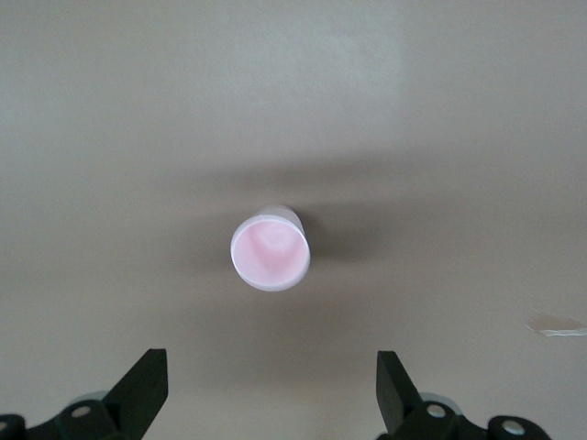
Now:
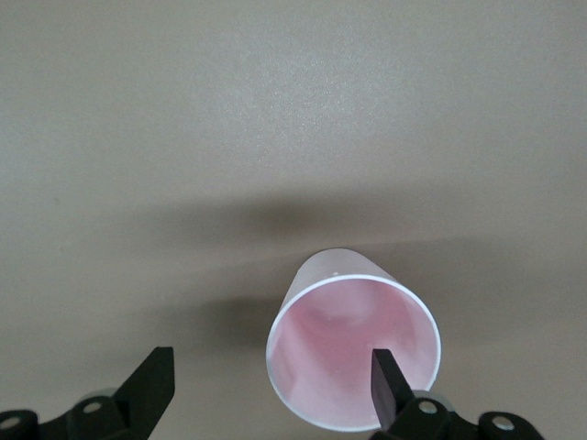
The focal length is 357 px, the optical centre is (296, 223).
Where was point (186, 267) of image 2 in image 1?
[197, 215]
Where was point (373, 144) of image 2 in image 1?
[299, 151]
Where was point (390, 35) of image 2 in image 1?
[308, 91]
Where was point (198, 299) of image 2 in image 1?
[203, 233]
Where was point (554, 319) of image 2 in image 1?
[403, 252]
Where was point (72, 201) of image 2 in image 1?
[135, 177]
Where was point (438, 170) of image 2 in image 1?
[336, 166]
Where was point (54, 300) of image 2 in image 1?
[124, 231]
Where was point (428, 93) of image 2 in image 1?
[330, 123]
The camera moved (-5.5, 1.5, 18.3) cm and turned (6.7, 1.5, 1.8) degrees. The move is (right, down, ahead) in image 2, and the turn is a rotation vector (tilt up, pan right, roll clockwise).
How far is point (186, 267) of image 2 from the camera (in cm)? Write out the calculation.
Match in image 1: (197, 215)
Lens distortion: small
Without the rotation = (197, 215) rotated by (-6.7, -1.5, -1.8) degrees = (187, 260)
Shift in y = 260 - 267 = -7 px, too small to triangulate
Depth ≈ 23.3 cm
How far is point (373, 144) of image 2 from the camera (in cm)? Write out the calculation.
Match in image 1: (299, 151)
Lens distortion: small
Without the rotation = (299, 151) rotated by (-6.7, -1.5, -1.8) degrees = (288, 194)
Shift in x = 288 - 373 = -85 px
Pixels from centre = 288 - 296 = -8 px
Depth = (focal length · move right - pixels from centre · move ahead) / shift = (357 · (-5.5) - (-8) · 18.3) / (-85) = (-1963.5 - (-146.4)) / (-85) = -1817.1 / (-85) = 21.4 cm
